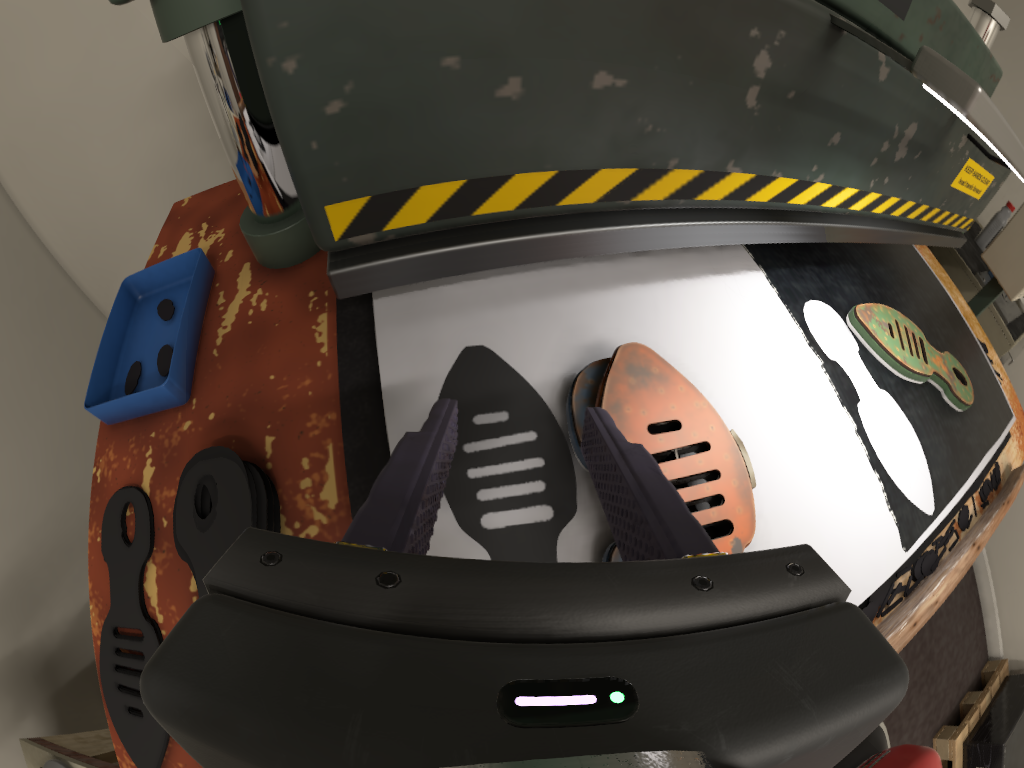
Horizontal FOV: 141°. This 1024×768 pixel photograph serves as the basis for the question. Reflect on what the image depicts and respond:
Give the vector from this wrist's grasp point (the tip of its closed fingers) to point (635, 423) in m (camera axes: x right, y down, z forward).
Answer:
(0.072, 0.003, 0.040)

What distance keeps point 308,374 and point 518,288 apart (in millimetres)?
195

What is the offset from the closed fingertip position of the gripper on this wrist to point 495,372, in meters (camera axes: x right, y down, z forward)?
(-0.016, -0.029, 0.095)

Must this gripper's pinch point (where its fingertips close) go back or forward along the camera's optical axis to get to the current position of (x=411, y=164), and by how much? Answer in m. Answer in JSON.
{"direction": "back", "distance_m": 0.026}

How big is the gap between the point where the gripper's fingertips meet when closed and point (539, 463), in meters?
0.07

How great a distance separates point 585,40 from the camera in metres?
0.14

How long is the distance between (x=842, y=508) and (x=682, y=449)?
0.588ft

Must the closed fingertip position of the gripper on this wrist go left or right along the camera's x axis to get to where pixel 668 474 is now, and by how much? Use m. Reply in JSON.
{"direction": "right", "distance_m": 0.089}

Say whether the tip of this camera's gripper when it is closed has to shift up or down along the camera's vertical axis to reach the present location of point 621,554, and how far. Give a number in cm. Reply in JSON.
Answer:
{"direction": "down", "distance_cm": 3.6}

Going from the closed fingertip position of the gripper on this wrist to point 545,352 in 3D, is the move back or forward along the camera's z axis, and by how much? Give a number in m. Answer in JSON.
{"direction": "forward", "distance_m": 0.107}

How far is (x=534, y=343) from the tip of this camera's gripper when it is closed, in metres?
0.12

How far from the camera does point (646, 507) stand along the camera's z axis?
0.378 ft

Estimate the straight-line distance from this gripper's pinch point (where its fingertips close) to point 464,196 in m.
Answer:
0.13

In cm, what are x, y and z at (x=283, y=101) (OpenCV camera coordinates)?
(-9.8, -12.1, 13.0)

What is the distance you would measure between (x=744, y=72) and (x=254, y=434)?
42.8 centimetres

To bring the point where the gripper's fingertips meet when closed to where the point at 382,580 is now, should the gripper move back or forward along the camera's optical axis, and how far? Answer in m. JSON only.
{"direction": "back", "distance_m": 0.142}

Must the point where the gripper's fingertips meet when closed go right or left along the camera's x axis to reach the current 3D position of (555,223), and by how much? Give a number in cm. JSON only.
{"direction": "right", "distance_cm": 2.2}

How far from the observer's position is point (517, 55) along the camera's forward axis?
143 millimetres

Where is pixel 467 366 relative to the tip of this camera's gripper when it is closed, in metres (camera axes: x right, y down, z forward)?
(-0.037, -0.034, 0.096)

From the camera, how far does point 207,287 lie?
0.36m
